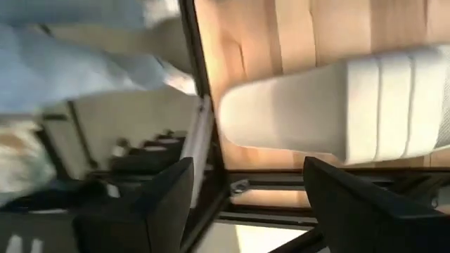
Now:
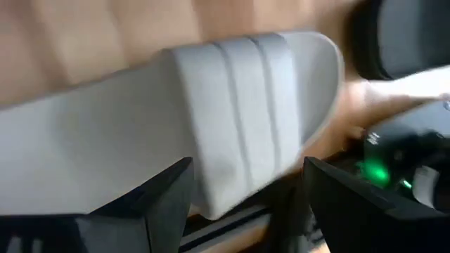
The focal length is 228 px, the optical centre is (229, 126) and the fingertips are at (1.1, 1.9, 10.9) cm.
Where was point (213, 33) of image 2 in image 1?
[383, 41]
